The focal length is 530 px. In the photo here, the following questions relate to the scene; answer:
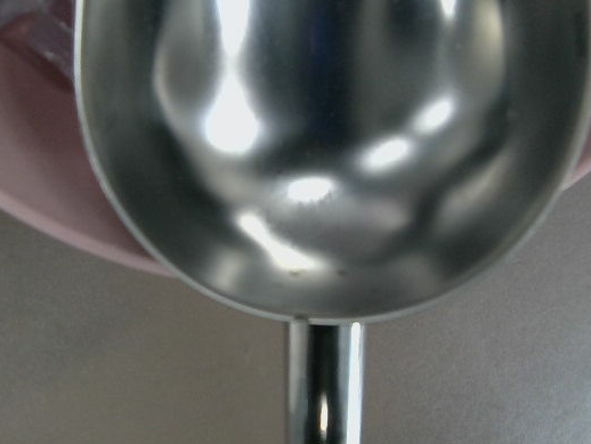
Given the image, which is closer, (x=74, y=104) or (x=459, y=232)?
(x=459, y=232)

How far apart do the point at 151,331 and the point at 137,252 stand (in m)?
0.137

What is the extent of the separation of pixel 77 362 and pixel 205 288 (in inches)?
6.61

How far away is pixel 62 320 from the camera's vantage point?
23.4 cm

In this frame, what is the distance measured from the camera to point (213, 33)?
11.3 centimetres

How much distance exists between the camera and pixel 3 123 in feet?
0.413

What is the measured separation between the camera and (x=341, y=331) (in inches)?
4.20

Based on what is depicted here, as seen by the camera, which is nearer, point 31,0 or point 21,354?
point 31,0

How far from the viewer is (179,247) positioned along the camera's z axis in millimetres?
110

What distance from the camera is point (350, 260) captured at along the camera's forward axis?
112mm

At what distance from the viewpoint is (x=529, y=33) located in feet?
0.360

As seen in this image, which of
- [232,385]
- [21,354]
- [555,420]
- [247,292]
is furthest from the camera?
[555,420]

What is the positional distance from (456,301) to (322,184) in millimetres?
169

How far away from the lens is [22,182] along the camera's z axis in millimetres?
119

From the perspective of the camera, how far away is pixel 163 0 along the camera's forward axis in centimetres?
11.0

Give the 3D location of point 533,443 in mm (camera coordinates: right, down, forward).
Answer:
(137, 128, 314)

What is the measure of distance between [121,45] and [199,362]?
18.1cm

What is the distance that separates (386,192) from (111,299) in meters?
0.161

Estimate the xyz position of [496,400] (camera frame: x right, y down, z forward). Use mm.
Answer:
(109, 97, 294)

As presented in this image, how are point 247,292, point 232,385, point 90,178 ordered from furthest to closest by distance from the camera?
point 232,385 > point 90,178 > point 247,292

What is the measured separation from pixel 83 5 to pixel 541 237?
0.222m

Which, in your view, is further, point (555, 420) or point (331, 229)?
point (555, 420)

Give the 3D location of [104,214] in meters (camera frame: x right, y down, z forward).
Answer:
(-0.046, -0.002, 0.126)
